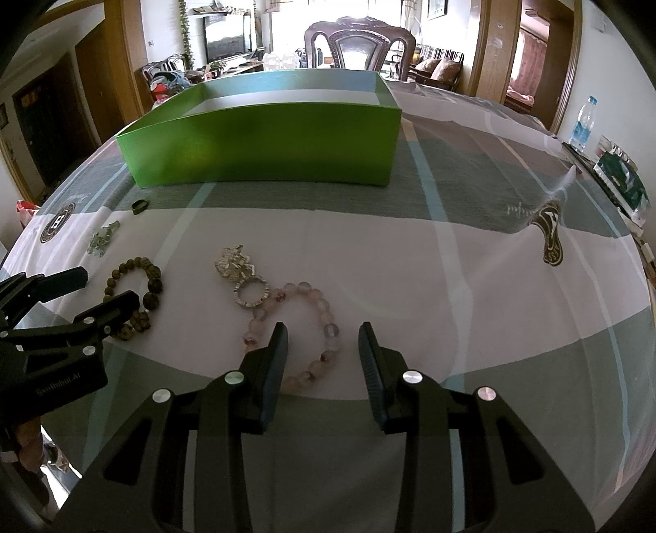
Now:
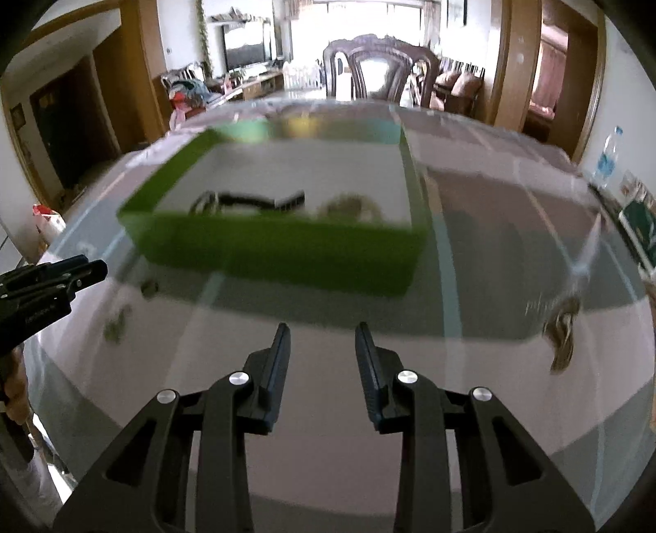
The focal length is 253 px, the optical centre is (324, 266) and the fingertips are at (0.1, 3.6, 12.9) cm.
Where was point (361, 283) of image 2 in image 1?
[345, 172]
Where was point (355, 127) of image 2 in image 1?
[336, 75]
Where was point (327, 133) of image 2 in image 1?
[310, 82]
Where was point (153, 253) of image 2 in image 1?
[146, 179]
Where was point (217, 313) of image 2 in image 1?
[205, 209]
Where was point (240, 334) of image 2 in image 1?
[228, 222]
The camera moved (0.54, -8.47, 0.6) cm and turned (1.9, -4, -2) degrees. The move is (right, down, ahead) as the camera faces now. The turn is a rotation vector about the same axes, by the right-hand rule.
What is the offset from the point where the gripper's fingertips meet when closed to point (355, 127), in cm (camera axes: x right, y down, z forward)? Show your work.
Match in image 1: (336, 75)
Lens distortion: too large to triangulate
Estimated depth ≈ 28.7 cm
Right of the camera ≈ 4.0 cm
Down from the camera ≈ -17.8 cm
Offset = (right, down, depth) − fingertips = (4.0, -17.8, 28.7) − (0.1, 3.6, 12.9) = (3.9, -21.4, 15.8) cm
Would the fingertips close on that exact spot? no
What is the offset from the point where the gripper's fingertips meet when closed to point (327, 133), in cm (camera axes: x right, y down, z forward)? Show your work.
Match in image 1: (310, 82)
Lens distortion: too large to triangulate
Estimated depth ≈ 29.8 cm
Right of the camera ≈ 0.5 cm
Down from the camera ≈ -17.4 cm
Offset = (right, down, depth) − fingertips = (0.5, -17.4, 29.8) − (0.1, 3.6, 12.9) = (0.4, -21.0, 16.9) cm
Would the fingertips close on that exact spot? no
